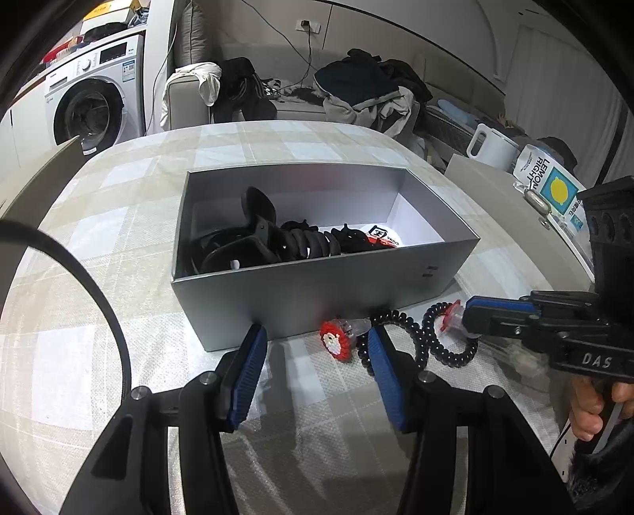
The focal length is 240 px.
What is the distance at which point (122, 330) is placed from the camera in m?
0.12

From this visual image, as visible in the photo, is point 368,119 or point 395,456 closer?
point 395,456

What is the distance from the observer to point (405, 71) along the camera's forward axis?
104.4cm

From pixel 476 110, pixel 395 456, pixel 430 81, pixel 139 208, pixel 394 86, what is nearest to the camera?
pixel 395 456

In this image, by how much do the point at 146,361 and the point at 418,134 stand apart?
2.10 meters

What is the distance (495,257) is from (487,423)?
27.4 centimetres

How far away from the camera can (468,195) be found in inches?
14.87

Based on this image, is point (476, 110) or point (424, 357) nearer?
point (424, 357)

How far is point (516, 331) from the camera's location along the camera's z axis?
10.8 cm

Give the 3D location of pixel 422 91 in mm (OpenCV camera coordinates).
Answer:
(666, -1128, 1119)

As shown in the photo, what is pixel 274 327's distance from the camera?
12.9 cm

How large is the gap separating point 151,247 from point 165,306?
0.07 metres

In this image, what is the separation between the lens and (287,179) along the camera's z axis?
0.564ft

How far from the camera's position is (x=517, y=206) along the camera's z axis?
0.29 metres

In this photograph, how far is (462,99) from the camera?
1.75m

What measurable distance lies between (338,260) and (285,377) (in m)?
0.07

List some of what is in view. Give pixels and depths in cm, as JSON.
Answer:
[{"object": "tablecloth", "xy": [317, 416], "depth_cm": 11.5}]

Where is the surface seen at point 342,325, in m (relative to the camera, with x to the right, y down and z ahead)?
(0.014, 0.031, 0.136)
